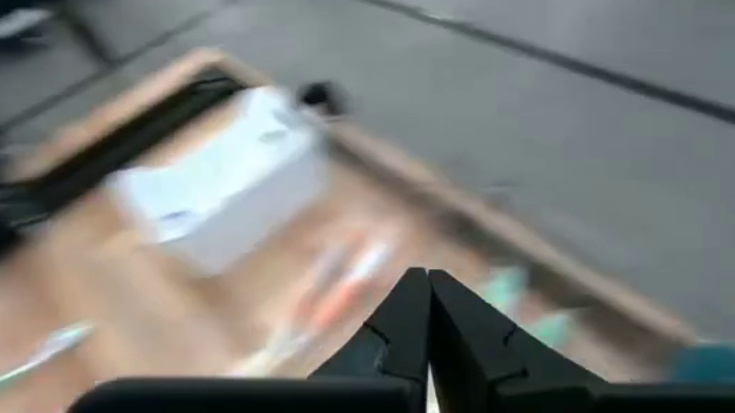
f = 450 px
What is the direct line distance between the spot at column 28, row 83 and the spot at column 660, row 120? Report lengths in m. Number only.
Answer: 3.05
Depth of the spot at column 519, row 49 from the viewer? Report lengths in m. Number only.
Answer: 1.95
What's the depth of the spot at column 247, row 190 in this frame? Report lengths in m. Number only.
Answer: 0.43
What is the depth value of the spot at column 532, row 283? Report lengths in m. Number only.
Answer: 0.39
Find the distance between the spot at column 519, row 49 and the spot at column 278, row 190. Report lengths in m. Number only.
Answer: 1.80
